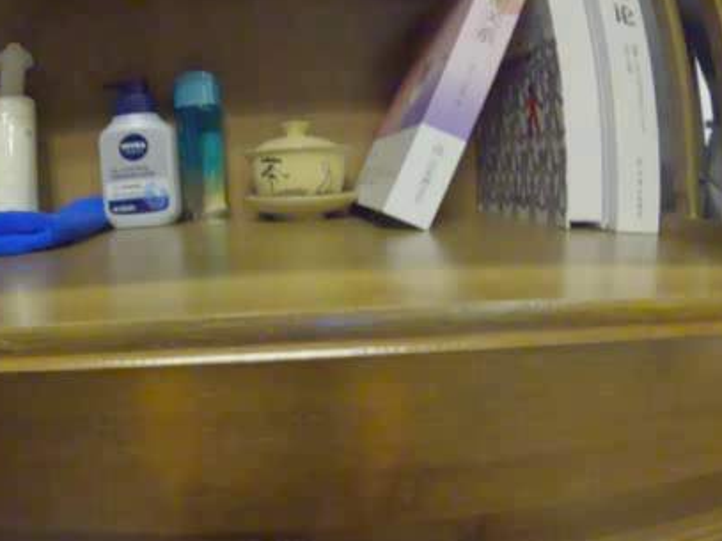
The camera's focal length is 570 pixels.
nearest pick (the point at (x=125, y=467), the white pump bottle at (x=9, y=132)) - The point at (x=125, y=467)
nearest pick (the point at (x=240, y=410), the lidded ceramic cup at (x=298, y=172)) - The point at (x=240, y=410)
nearest pick (the point at (x=431, y=415), the white-and-blue bottle at (x=137, y=160)) - The point at (x=431, y=415)
